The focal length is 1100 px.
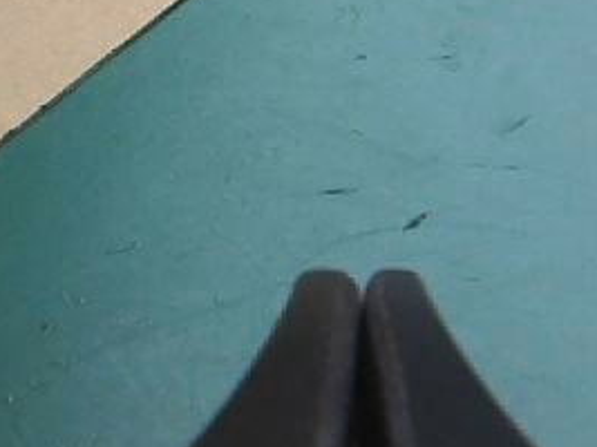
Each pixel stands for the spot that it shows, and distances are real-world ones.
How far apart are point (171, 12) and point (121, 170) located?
1.62 inches

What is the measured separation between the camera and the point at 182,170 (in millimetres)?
242

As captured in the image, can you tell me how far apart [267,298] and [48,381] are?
45 millimetres

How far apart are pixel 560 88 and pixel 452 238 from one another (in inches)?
1.76

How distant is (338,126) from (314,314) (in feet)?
0.463

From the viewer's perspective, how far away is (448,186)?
9.45 inches

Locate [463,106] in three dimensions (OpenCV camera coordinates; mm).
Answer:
(37, -26, 247)

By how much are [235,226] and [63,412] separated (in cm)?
4.9

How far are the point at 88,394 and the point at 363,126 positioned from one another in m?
0.080

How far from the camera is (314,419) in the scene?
91 millimetres

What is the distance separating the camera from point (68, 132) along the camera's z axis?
24.6 cm

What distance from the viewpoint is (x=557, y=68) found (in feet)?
0.820

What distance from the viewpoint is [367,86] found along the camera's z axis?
24.9 centimetres

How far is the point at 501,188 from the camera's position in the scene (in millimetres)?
240

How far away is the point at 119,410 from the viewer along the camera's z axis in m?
0.225

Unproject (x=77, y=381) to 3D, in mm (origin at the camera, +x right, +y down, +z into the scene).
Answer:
(-43, 30, 227)

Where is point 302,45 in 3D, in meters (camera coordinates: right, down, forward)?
(0.001, -0.041, 0.253)

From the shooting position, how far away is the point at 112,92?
0.819 ft
